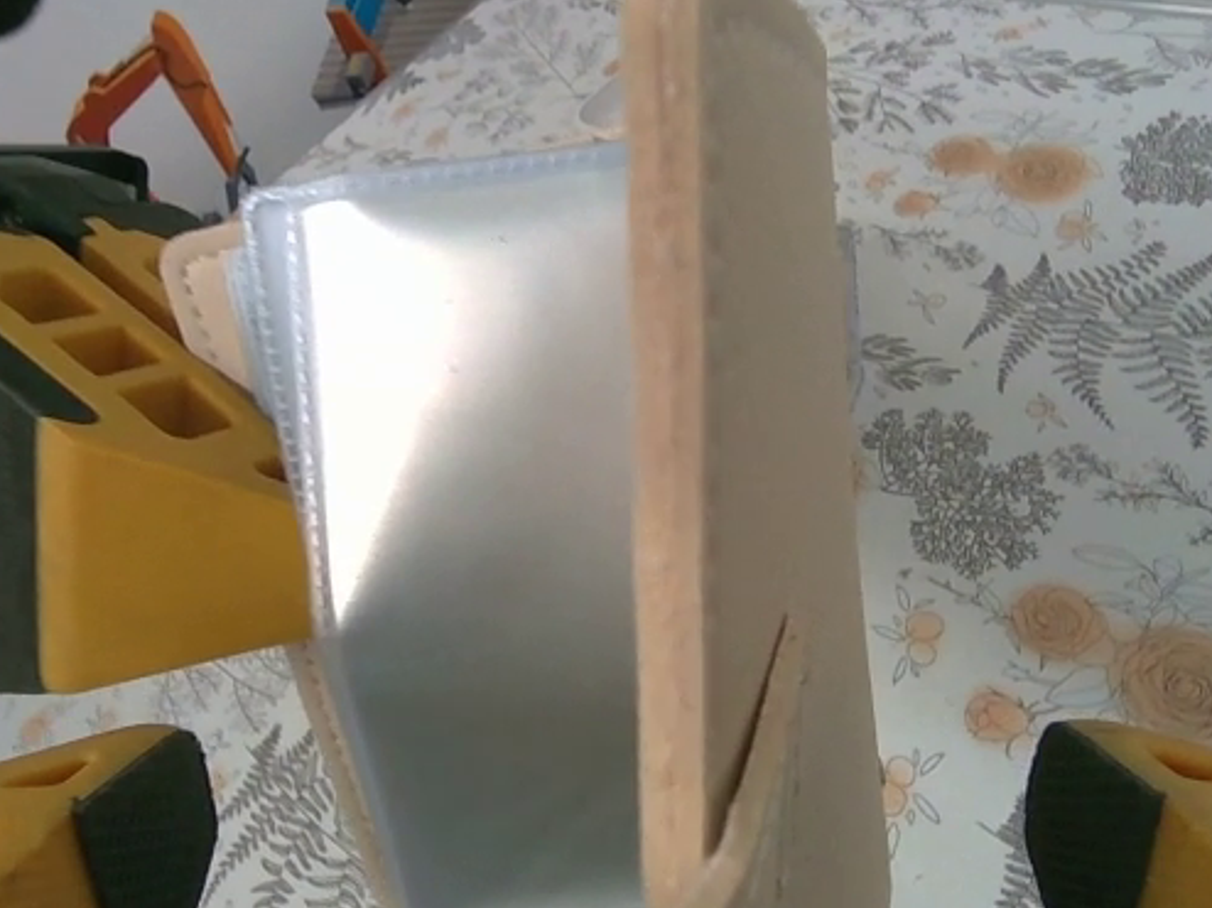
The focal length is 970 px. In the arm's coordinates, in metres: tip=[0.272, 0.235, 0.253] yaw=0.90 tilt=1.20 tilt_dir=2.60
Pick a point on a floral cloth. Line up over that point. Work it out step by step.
Floral cloth: at (1119, 219)
Spot straight below the gripper: below the picture
Error right in the picture ≈ 0.156 m
Error up in the picture ≈ 0.307 m
Picture right, in the arm's axes = (cos(yaw), sin(yaw)) = (cos(0.90), sin(0.90)) = (0.622, 0.783)
Picture up, in the arm's axes = (-sin(yaw), cos(yaw)) = (-0.783, 0.622)
Move = error right × picture right + error up × picture up = 0.156 × (0.622, 0.783) + 0.307 × (-0.783, 0.622) = (-0.143, 0.313) m
New position = tip + move = (0.272, 0.235) + (-0.143, 0.313) = (0.129, 0.548) m
Distance to move = √((-0.143)² + 0.313²) = 0.344 m
Lined up to begin with (within 0.02 m)? 0.344 ≥ 0.02, so no
